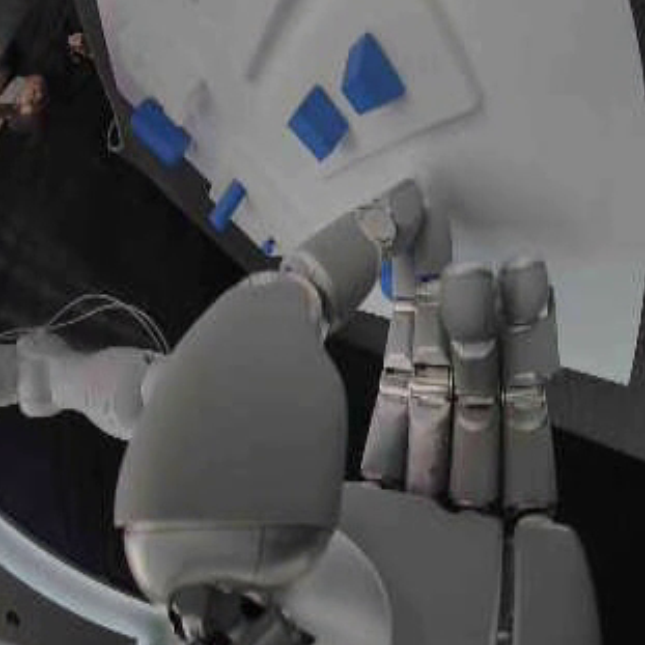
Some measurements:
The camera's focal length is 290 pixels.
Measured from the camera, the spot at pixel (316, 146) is 11 centimetres away.
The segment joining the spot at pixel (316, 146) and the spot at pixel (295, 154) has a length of 7 centimetres.
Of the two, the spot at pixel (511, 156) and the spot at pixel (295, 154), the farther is the spot at pixel (295, 154).
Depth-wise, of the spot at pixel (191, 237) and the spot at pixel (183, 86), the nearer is the spot at pixel (183, 86).
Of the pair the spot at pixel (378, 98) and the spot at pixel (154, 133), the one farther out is the spot at pixel (154, 133).
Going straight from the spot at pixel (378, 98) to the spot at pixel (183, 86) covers 16 centimetres.
